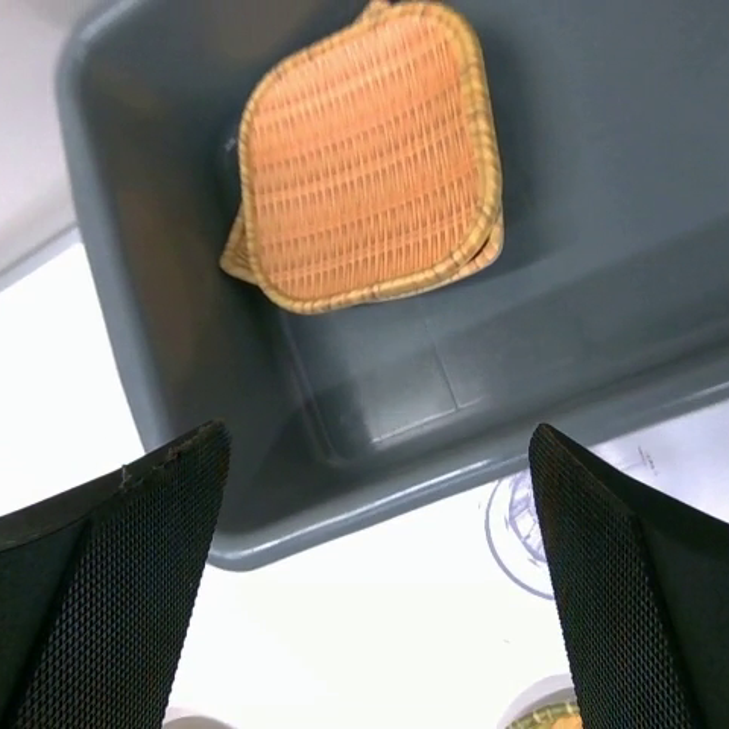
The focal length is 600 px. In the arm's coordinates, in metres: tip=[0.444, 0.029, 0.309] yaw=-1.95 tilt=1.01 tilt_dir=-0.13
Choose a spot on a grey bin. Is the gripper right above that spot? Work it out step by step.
Grey bin: at (685, 265)
Spot straight below the gripper: (504, 428)
Error right in the picture: about 0.092 m
Error up in the picture: about 0.104 m
Picture right, in the arm's axes = (cos(yaw), sin(yaw)) = (cos(-1.95), sin(-1.95)) = (-0.370, -0.929)
Picture up, in the arm's axes = (-sin(yaw), cos(yaw)) = (0.929, -0.370)
Move = error right * picture right + error up * picture up = 0.092 * (-0.370, -0.929) + 0.104 * (0.929, -0.370) = (0.063, -0.124) m
Target = tip + move = (0.444, 0.029) + (0.063, -0.124) = (0.507, -0.095) m
Distance to move = sqrt(0.063^2 + (-0.124)^2) = 0.139 m
Lined up (within 0.02 m)? 0.139 >= 0.02, so no
